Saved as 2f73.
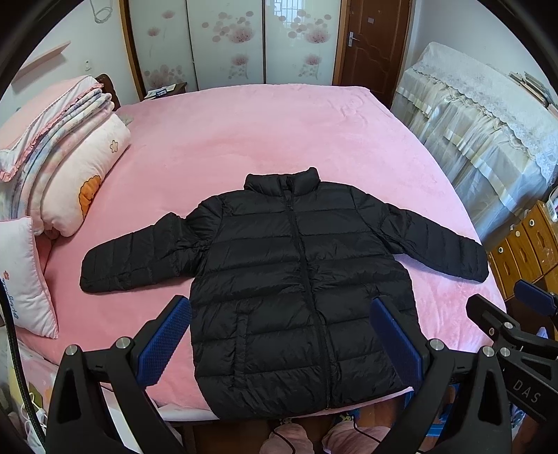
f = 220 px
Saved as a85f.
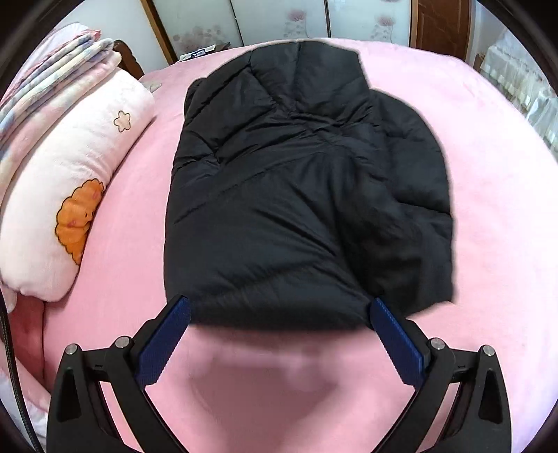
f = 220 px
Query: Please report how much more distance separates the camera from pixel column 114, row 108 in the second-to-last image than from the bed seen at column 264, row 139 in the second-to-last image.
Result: 349 mm
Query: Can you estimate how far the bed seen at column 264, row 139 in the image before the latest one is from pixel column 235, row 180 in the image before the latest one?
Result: 259 mm
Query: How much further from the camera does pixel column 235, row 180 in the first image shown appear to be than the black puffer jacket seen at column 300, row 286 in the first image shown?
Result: 232 mm
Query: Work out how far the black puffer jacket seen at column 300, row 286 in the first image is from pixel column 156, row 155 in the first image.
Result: 777 mm
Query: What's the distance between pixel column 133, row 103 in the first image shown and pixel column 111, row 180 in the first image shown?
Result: 1580 mm
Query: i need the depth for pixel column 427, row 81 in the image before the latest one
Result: 1094 mm
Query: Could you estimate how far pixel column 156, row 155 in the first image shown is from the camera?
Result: 766 mm
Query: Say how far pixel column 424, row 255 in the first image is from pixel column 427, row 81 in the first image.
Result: 1585 mm
